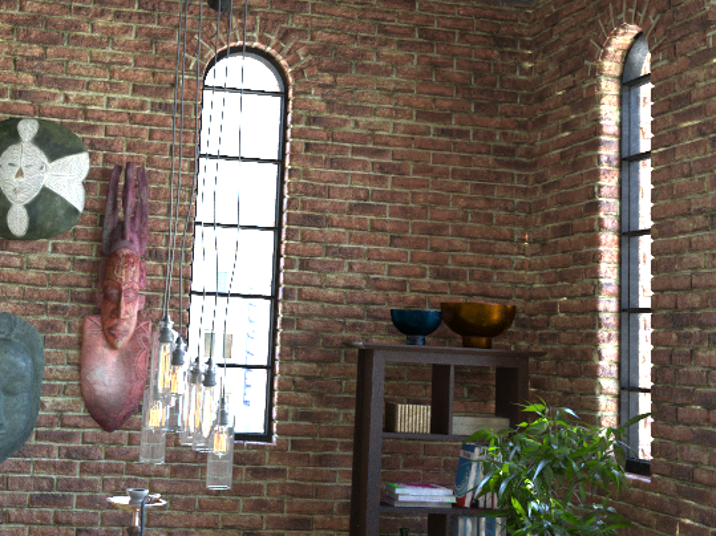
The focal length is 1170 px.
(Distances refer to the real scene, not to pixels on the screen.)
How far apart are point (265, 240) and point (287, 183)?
0.93 feet

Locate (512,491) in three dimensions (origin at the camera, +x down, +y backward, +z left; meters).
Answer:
(0.78, -4.27, -0.54)

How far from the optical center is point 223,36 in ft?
17.0

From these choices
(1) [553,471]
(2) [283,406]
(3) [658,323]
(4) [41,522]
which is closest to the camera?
(1) [553,471]

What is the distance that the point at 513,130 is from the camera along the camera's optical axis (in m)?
5.56

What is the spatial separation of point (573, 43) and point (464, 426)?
1.73 metres

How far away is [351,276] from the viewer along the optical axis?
5.29m

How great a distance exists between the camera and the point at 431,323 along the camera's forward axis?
4990mm

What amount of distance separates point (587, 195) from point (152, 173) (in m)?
1.86

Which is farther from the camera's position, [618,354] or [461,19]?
[461,19]

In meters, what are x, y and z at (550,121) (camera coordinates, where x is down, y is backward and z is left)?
(-0.67, -5.35, -0.87)

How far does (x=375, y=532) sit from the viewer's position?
4.90 m

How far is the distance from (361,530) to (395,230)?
1.31 m

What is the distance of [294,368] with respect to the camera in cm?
519

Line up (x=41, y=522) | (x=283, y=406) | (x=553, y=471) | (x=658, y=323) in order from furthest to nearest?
(x=283, y=406) > (x=41, y=522) > (x=658, y=323) > (x=553, y=471)

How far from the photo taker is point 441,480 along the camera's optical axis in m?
5.36

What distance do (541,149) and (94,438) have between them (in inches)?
93.1

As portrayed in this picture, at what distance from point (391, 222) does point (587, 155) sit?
926 millimetres

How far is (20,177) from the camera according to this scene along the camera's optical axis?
476cm

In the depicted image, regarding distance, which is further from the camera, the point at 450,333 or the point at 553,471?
the point at 450,333

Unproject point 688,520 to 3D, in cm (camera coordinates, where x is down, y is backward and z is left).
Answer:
(85, -420, -112)

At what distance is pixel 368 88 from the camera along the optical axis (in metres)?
5.36

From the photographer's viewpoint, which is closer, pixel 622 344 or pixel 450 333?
pixel 622 344
